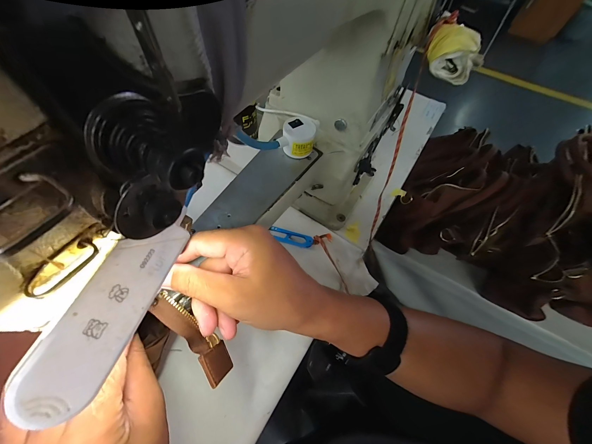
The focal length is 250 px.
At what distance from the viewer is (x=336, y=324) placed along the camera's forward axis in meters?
0.205

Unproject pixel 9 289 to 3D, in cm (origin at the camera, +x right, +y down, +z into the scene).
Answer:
(-9.0, 2.1, 7.8)

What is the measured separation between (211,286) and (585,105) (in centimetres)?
254.5

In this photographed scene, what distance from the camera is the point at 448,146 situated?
0.645 m

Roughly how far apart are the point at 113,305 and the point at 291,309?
12.1 cm

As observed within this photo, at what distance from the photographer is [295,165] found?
290mm

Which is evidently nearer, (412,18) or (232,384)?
(412,18)

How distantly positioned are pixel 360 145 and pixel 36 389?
1.030ft

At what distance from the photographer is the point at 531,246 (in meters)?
0.459

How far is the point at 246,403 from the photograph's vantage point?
28.9 cm

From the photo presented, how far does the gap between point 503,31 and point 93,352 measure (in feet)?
9.097

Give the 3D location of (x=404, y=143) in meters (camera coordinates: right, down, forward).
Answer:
(0.241, -0.174, 0.552)

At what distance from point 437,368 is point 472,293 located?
1.539 feet

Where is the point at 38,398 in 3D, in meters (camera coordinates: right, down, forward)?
(-0.078, 0.053, 0.075)

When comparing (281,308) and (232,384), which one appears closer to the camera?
(281,308)

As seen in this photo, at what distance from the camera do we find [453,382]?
24.1cm

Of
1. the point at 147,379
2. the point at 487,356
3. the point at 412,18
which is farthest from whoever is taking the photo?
the point at 487,356

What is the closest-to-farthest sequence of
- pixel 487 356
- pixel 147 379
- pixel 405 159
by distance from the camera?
1. pixel 147 379
2. pixel 487 356
3. pixel 405 159

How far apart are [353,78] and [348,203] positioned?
0.759 feet

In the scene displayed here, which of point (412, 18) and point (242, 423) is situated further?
point (242, 423)

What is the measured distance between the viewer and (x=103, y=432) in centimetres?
13.7

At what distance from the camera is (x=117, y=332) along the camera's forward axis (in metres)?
0.091

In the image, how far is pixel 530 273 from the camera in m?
0.467
